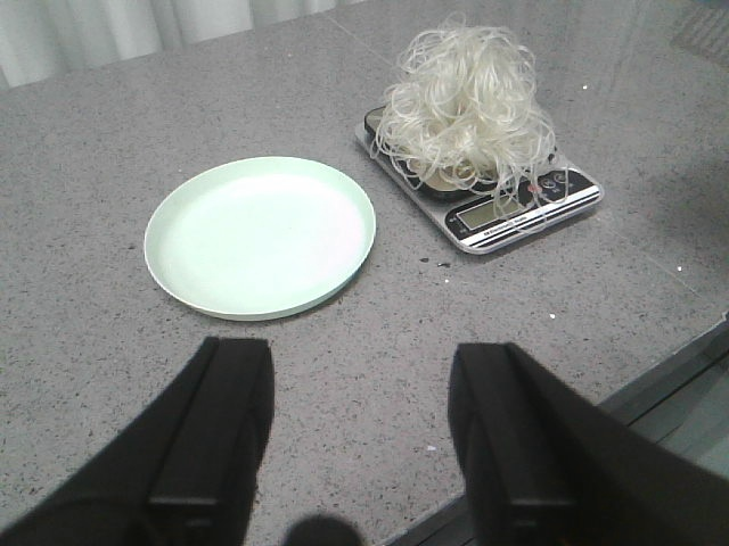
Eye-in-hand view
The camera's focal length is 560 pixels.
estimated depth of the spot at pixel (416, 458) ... 13.1 inches.
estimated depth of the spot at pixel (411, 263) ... 17.5 inches.
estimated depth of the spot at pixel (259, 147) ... 22.1 inches.
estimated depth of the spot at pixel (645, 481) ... 2.7 inches.
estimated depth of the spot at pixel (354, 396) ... 14.3 inches.
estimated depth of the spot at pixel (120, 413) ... 14.1 inches.
